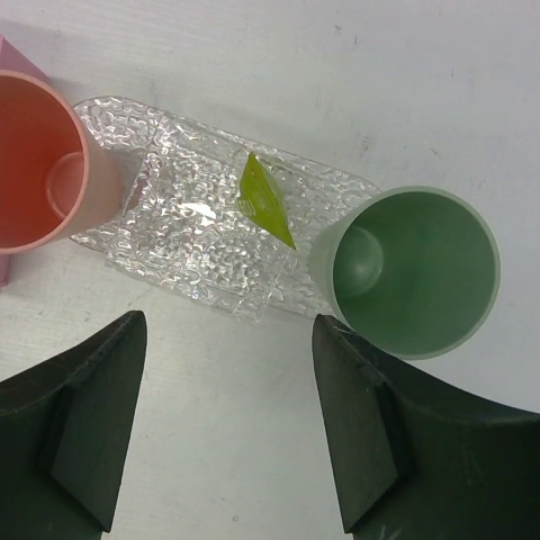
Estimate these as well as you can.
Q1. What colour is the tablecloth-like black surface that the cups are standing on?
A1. White

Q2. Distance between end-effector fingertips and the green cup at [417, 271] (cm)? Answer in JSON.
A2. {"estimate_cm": 19}

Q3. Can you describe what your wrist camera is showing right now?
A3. Two open cups, one reddish-orange at the left edge and one green on the right, stand on a white surface with a clear, textured plastic piece between them. A small bright green object rests on the clear piece, and part of something pink shows at the left edge. Two dark gripper fingers reach in from the bottom.

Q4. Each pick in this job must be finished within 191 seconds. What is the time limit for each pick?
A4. 191 seconds

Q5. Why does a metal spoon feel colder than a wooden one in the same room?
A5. Metal conducts heat away from your hand faster than wood does.

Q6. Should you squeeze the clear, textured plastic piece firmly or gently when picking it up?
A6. Gently

